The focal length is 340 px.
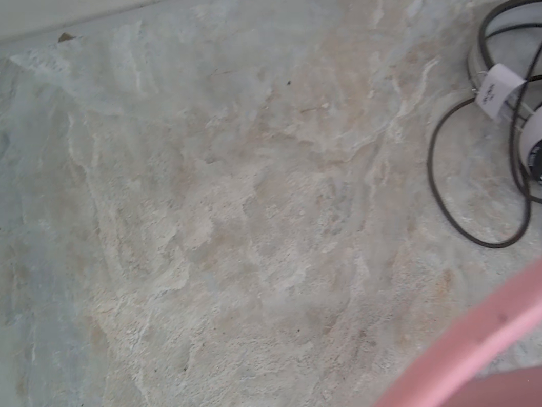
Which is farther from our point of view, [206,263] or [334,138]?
[334,138]

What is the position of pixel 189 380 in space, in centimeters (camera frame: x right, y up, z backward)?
(-7.4, -15.3, -30.6)

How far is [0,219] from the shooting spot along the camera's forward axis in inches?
14.69

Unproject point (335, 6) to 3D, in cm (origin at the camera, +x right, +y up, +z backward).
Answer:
(8.1, 21.8, -45.0)

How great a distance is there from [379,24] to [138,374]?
44.7 centimetres

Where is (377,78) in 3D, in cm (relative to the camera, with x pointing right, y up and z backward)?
(12.5, 13.2, -41.1)

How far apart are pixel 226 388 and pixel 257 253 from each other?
0.122 m

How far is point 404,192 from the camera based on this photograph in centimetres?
36.0

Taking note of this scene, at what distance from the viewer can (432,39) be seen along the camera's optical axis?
42.7 centimetres

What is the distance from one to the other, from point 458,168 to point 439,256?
0.321ft

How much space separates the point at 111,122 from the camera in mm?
407

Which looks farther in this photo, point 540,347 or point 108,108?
point 108,108

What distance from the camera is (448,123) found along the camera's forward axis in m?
0.386

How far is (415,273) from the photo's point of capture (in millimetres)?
328

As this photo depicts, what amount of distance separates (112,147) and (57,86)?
96mm

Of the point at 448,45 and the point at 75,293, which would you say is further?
the point at 448,45

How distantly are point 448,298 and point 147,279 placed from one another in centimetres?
29.7

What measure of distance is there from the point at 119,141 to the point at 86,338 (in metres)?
0.192

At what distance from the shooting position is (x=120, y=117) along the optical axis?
0.409 meters

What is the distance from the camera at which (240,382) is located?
0.992ft

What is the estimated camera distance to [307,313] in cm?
32.1
